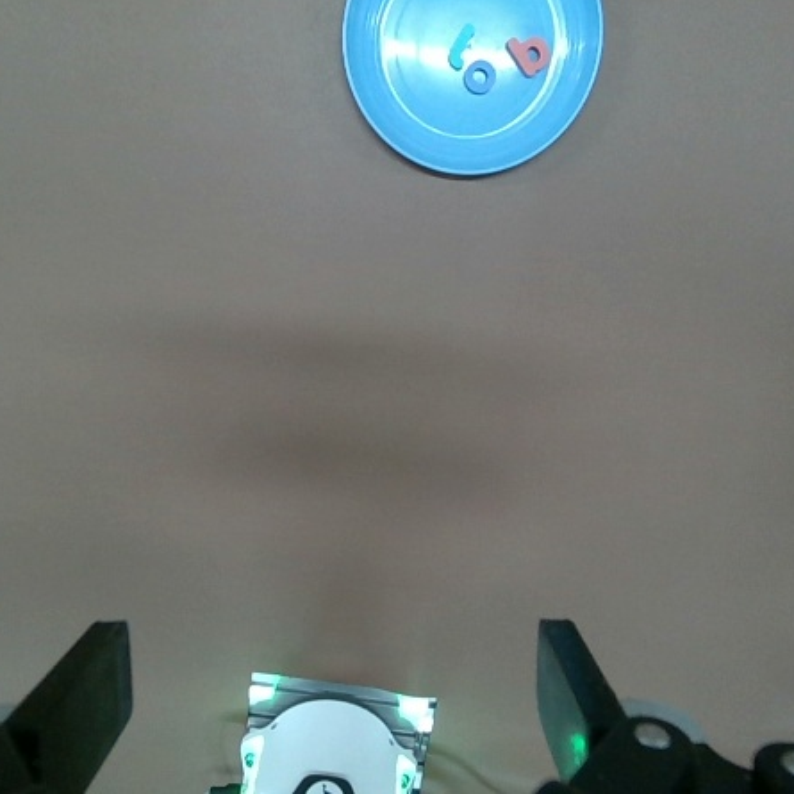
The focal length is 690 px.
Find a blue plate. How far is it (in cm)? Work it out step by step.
Pixel: (400, 106)
Edge pixels: (343, 57), (602, 57)
Size in pixels = 602 − 343 = 259 px
Physical size ≈ 19.6 cm
Distance from the camera = focal length × physical size ÷ size in pixels = 690 × 19.6 ÷ 259 = 52.2 cm
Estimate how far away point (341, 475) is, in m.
0.647
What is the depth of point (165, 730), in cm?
73.2
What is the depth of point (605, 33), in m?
0.540
